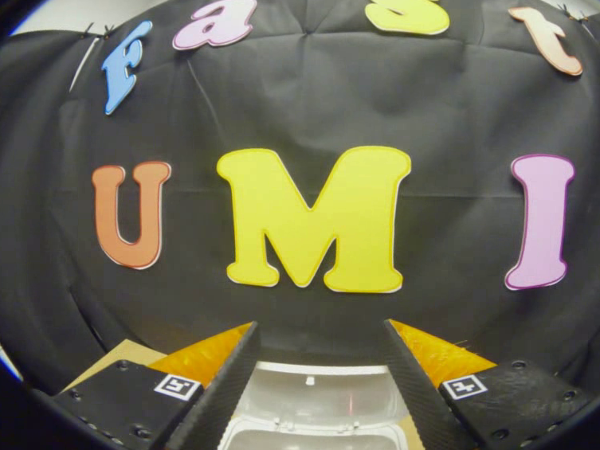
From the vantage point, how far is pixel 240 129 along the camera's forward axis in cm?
43.1

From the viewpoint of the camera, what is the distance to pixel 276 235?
1.439 ft

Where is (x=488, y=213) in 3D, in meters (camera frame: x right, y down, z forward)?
(0.325, -0.020, 0.351)

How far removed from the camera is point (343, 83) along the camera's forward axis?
0.387 metres

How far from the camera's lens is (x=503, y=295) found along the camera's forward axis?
1.172 feet

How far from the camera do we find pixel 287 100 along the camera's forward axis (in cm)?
40.8

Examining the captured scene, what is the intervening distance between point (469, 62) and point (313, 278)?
0.572 metres

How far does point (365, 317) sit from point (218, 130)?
19.13 inches

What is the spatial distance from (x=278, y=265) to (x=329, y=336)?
190mm

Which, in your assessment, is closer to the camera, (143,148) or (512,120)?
(512,120)

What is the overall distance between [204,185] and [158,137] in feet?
0.633

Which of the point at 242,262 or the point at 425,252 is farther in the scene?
the point at 242,262

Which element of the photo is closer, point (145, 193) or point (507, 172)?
point (507, 172)

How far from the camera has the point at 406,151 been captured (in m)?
0.378

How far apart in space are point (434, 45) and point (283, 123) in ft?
1.188

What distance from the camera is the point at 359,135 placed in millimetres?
392

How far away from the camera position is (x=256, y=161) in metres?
0.429

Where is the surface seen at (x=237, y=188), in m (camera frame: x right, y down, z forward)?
(-0.114, -0.073, 0.442)

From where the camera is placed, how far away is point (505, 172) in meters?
0.331

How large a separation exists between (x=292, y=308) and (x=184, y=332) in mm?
303

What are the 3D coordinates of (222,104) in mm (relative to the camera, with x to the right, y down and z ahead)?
(-158, -264, 432)
